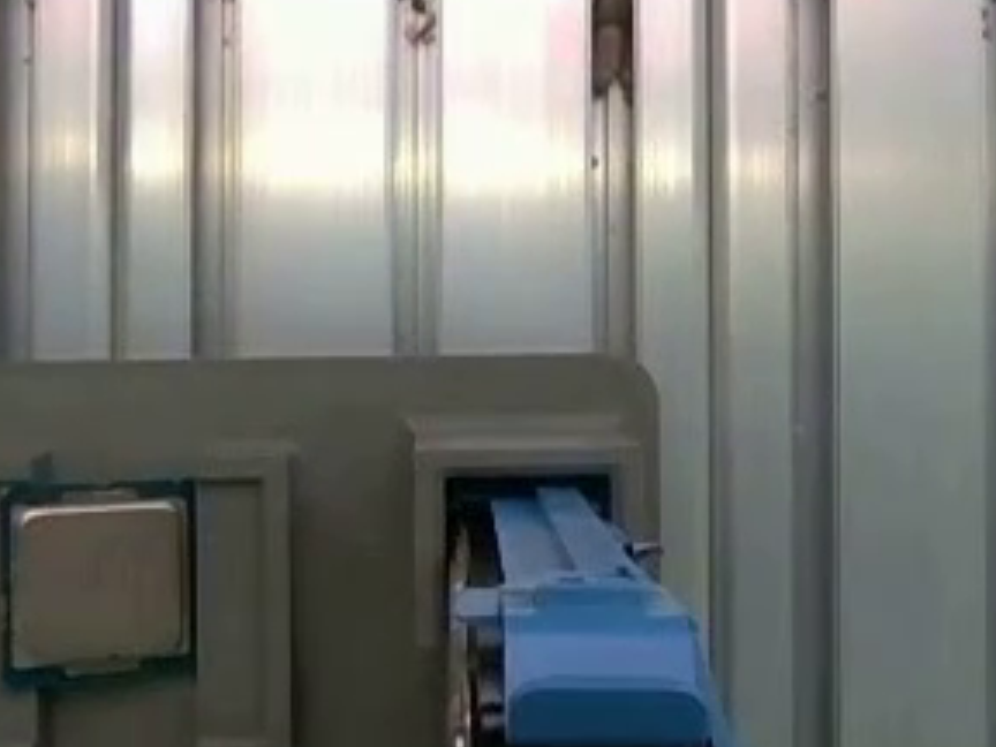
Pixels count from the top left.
**Question:** Would a 13 mm slot accommodate the small square silver chip at (98, 558) widthwise? True or false?
**Answer:** false

